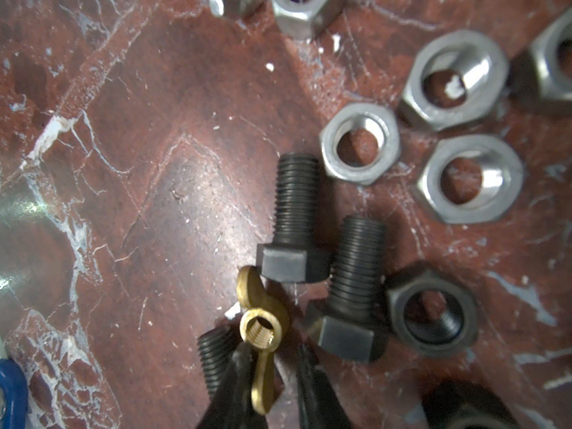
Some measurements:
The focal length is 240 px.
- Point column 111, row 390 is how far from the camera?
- 130 mm
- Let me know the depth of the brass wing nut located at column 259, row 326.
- 98 mm
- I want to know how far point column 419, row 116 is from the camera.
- 75 mm
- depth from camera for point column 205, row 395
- 114 mm
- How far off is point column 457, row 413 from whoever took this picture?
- 76 mm
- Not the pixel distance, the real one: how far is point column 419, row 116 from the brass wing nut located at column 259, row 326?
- 90 mm
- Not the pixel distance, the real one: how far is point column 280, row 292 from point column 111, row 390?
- 119 mm
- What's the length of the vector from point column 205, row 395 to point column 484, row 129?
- 152 mm
